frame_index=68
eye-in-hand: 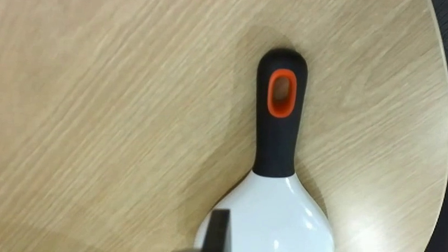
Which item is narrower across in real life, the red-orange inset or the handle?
The red-orange inset.
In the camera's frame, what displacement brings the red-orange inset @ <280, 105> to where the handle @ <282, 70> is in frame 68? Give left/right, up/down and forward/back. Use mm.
1 mm right, 22 mm up, 16 mm back.
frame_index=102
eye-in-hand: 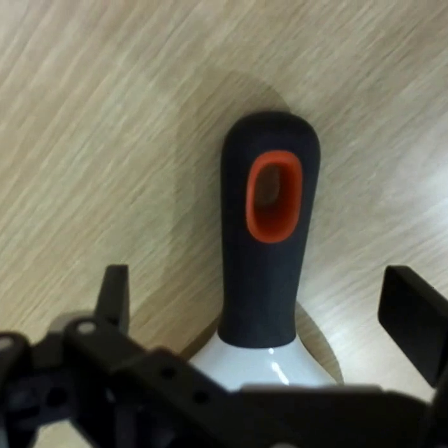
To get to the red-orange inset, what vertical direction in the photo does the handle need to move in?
Down.
